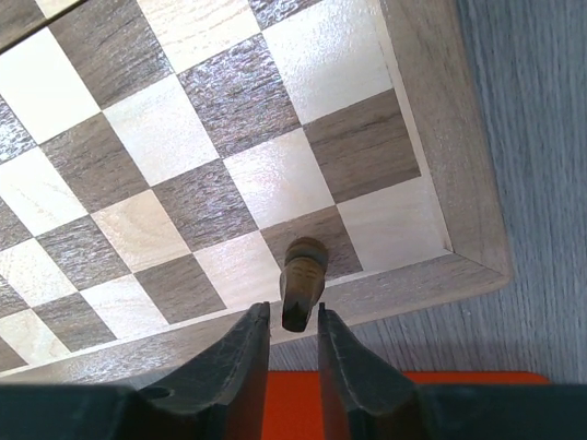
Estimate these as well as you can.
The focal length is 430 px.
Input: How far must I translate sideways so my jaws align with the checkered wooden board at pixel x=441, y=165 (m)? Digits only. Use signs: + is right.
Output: 0.048
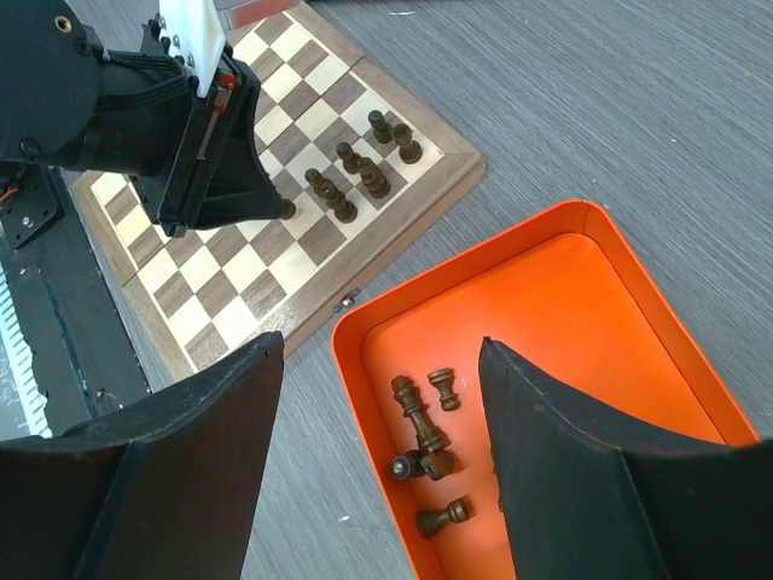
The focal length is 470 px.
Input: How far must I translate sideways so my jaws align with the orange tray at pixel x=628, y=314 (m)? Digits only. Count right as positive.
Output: 0.156
